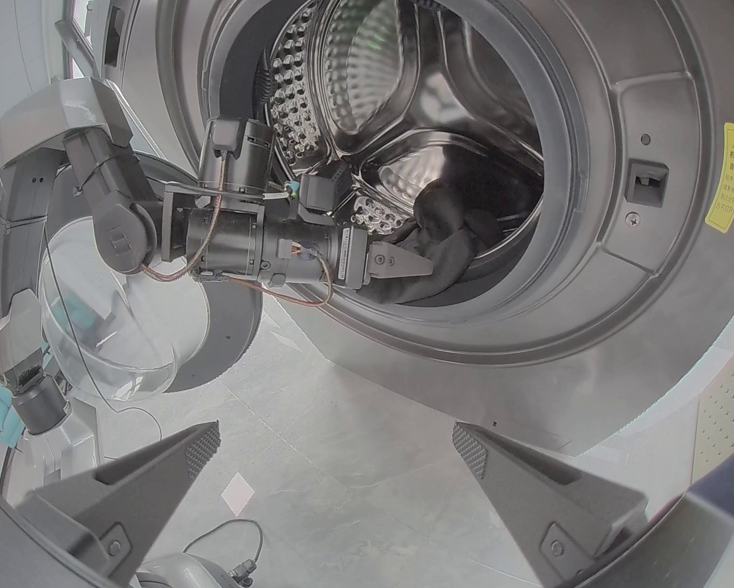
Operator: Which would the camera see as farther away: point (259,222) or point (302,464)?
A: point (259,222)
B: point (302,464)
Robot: B
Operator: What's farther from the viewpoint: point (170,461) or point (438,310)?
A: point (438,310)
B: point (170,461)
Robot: A
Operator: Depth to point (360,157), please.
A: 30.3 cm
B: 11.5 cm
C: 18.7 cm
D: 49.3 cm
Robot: D
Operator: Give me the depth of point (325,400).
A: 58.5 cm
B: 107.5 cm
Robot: A
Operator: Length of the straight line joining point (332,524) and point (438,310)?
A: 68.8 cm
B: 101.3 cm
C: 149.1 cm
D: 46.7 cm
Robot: D
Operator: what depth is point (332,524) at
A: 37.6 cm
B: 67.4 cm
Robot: A
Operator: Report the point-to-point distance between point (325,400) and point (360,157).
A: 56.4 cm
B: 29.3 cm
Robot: A
